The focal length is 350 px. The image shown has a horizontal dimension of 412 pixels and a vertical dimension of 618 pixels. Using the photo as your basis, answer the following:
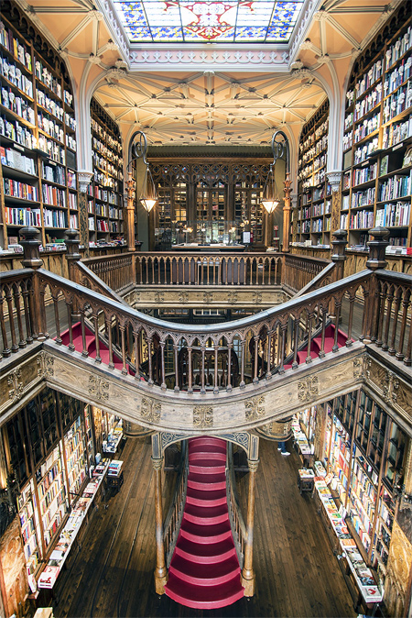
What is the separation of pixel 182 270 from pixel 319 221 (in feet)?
11.9

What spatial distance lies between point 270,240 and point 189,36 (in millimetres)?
7296

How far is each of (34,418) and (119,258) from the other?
11.0 feet

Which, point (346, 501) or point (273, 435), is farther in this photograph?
point (346, 501)

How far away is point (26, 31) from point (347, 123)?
18.3ft

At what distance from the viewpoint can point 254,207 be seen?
13.2m

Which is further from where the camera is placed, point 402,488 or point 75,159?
point 75,159

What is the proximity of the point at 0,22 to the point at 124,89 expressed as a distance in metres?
4.18

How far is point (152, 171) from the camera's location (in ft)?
42.8

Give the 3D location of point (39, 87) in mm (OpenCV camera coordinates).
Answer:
(-2611, -3475, 5457)

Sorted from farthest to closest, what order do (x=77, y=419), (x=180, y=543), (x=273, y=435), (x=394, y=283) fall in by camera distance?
(x=77, y=419) → (x=180, y=543) → (x=273, y=435) → (x=394, y=283)

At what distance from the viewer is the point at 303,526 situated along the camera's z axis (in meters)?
5.18

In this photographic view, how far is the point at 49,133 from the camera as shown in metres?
5.72

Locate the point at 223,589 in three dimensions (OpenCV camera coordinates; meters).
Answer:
(0.21, 3.36, 4.17)

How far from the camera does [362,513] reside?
172 inches

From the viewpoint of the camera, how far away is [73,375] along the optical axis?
3.15 m

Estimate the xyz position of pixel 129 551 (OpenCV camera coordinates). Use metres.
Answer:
(-1.04, 3.30, 4.73)

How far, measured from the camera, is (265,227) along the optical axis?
13.2 m

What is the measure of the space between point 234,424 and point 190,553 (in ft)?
7.77

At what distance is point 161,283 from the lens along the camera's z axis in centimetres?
760

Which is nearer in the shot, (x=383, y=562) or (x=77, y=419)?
(x=383, y=562)

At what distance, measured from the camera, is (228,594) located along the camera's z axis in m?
4.09

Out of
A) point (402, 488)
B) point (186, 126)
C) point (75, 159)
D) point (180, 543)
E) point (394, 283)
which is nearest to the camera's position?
point (394, 283)
